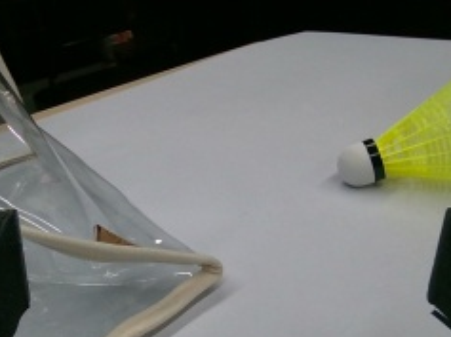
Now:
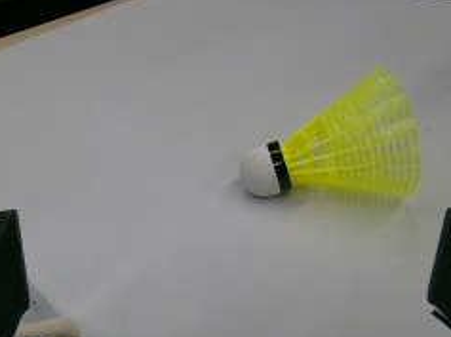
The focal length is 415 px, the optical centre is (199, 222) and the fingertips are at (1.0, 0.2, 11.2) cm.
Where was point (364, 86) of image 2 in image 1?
[449, 88]
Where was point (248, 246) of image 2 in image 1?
[350, 220]
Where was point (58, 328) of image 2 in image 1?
[205, 259]
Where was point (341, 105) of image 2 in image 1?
[428, 105]
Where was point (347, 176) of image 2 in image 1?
[435, 162]
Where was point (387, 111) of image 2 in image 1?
out of view
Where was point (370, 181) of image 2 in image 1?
out of view
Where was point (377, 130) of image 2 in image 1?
out of view
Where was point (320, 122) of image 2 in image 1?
[410, 120]
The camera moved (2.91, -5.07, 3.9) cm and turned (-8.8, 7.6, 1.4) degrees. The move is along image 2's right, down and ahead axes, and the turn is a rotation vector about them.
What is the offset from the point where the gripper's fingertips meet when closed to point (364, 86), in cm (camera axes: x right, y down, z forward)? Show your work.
Match in image 1: (449, 88)
Lens distortion: small
Corrected for the turn = (449, 88) rotated by (8.8, -7.6, -1.4) degrees = (388, 20)
Parallax in y = 20 - 86 = -66 px
Pixels from centre = 20 - 222 = -202 px
Depth = (focal length · move down - pixels from centre · move ahead) / parallax = (415 · (-5.07) - (-202) · 3.9) / (-66) = (-2104.05 - (-787.8)) / (-66) = -1316.25 / (-66) = 19.9 cm
Right of the camera = (x - centre x) · depth / focal length = (364 - 199) · 19.9 / 415 = 7.9 cm
Down from the camera = (y - centre y) · depth / focal length = (86 - 222) · 19.9 / 415 = -6.5 cm
Offset = (right, down, depth) - fingertips = (7.9, -6.5, 19.9) - (1.0, 0.2, 11.2) = (6.9, -6.7, 8.7) cm
Between the fingers? no
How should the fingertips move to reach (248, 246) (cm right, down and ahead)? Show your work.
Match in image 1: (350, 220)
Lens distortion: small
Corrected for the turn = (350, 220) rotated by (8.8, -7.6, -1.4) degrees = (291, 154)
Parallax in y = 154 - 246 = -92 px
Pixels from centre = 154 - 222 = -68 px
Depth = (focal length · move down - pixels from centre · move ahead) / parallax = (415 · (-5.07) - (-68) · 3.9) / (-92) = (-2104.05 - (-265.2)) / (-92) = -1838.85 / (-92) = 20.0 cm
Right of the camera = (x - centre x) · depth / focal length = (248 - 199) · 20.0 / 415 = 2.4 cm
Down from the camera = (y - centre y) · depth / focal length = (246 - 222) · 20.0 / 415 = 1.2 cm
Offset = (right, down, depth) - fingertips = (2.4, 1.2, 20.0) - (1.0, 0.2, 11.2) = (1.4, 1.0, 8.8) cm
Between the fingers? no
